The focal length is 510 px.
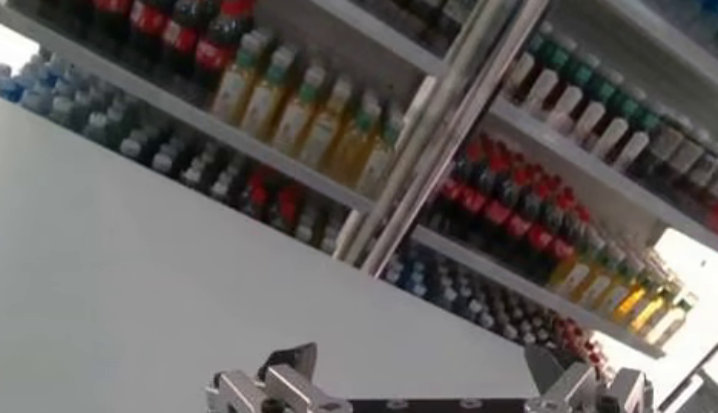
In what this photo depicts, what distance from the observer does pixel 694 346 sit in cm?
164.1

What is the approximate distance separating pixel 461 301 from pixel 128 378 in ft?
3.596

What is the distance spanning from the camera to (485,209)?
1.259 metres

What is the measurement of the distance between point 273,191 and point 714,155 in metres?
1.138

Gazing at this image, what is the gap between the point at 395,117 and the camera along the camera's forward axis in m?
1.199

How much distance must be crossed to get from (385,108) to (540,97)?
0.371 metres

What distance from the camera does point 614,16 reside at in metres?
1.220

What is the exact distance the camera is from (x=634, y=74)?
142.5 centimetres

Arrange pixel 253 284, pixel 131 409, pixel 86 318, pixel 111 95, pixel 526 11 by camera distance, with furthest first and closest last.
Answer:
pixel 111 95 → pixel 526 11 → pixel 253 284 → pixel 86 318 → pixel 131 409

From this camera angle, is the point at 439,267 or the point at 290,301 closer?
the point at 290,301

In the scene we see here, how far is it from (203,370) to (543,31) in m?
1.063

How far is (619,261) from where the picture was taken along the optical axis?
1.300 meters

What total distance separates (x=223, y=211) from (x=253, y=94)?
0.553 m

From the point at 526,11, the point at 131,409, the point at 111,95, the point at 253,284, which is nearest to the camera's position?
the point at 131,409

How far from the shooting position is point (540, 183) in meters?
1.299

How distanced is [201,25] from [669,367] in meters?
1.702

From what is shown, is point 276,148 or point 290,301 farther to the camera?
point 276,148

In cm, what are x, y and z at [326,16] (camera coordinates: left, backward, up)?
(8.5, -139.3, 50.9)

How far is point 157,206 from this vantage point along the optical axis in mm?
584

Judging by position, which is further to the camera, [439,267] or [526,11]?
[439,267]

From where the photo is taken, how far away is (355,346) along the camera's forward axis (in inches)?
21.39

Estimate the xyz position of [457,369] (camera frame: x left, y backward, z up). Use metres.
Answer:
(-0.122, -0.606, -0.200)

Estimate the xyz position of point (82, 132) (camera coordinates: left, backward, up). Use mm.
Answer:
(610, -1166, 161)
